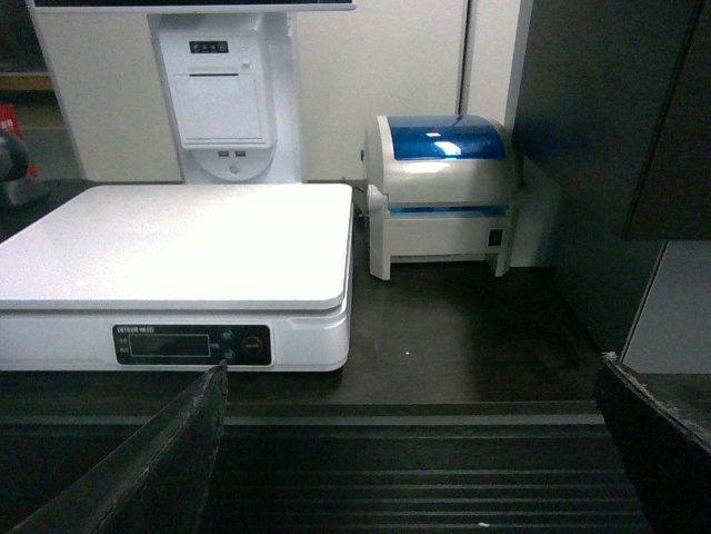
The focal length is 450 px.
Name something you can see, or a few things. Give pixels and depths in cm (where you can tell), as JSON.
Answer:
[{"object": "dark panel", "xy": [600, 167], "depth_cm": 31.2}, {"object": "scale", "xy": [179, 238]}]

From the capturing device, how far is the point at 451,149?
0.494 m

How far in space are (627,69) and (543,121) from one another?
15.6 centimetres

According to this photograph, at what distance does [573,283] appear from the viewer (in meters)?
0.494

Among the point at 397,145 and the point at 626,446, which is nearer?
the point at 626,446

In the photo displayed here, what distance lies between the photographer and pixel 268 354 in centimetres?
37.3

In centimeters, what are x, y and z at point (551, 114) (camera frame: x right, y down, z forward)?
(16.8, -14.8, 41.0)

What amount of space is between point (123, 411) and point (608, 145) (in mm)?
419

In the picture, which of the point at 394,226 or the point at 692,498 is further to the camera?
the point at 394,226

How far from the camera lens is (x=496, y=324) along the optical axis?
18.95 inches

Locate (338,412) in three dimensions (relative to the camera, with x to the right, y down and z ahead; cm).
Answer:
(-2.4, 11.6, 38.5)

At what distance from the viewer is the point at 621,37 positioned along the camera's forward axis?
0.284 m

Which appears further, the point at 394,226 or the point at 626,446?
the point at 394,226

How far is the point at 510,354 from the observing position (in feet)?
1.439

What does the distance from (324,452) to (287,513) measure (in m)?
0.085

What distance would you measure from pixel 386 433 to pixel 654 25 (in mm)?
345

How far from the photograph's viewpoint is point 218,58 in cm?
55.9

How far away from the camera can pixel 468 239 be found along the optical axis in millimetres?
530
